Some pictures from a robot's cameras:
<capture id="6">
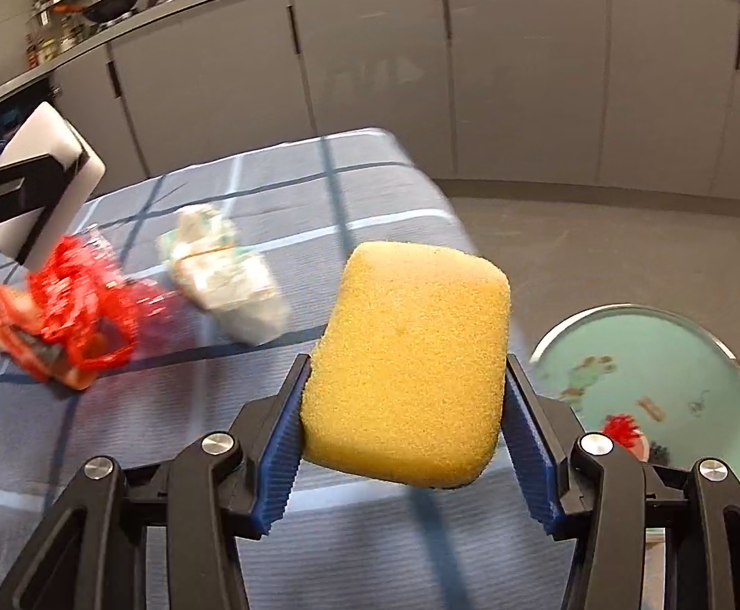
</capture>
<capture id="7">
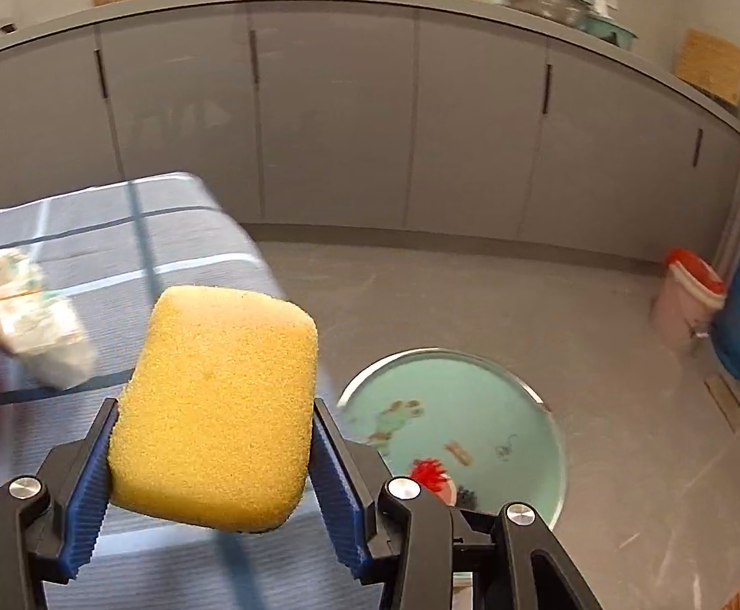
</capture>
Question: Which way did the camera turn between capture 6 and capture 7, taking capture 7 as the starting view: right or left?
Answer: Left

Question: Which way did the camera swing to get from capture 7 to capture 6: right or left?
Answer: Left

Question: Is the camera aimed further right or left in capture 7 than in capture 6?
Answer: Right

